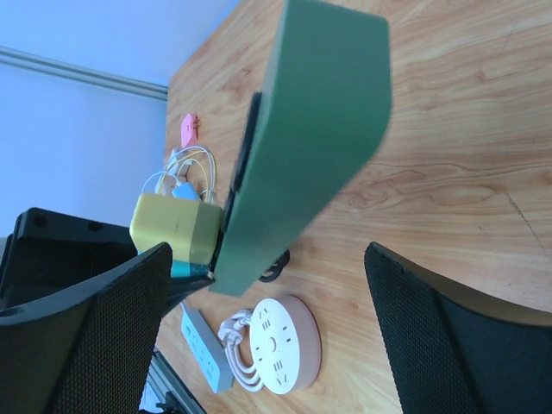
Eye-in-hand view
**Question:** Nearer to camera: pixel (498, 67), or pixel (513, 329)? Use a full sentence.
**Answer:** Of pixel (498, 67) and pixel (513, 329), the lower depth value goes to pixel (513, 329).

**Question:** Report the depth value at pixel (143, 277). Use a full sentence.
**Answer:** From the lens, pixel (143, 277) is about 11.2 cm away.

**Question:** Is it the green power strip located at (319, 129) or pixel (256, 183) that's farther from the camera? Use a full sentence.
**Answer:** Of the two, the green power strip located at (319, 129) and pixel (256, 183), the farther is pixel (256, 183).

**Question:** I'm trying to figure out if pixel (76, 63) or pixel (410, 378) is closer to the camera. Which? Use a full sentence.
**Answer:** From the camera's viewpoint, the closer of pixel (76, 63) and pixel (410, 378) is pixel (410, 378).

**Question:** From the viewpoint of this shot, is pixel (116, 340) under 5 cm away? Reply YES or NO.
**Answer:** NO

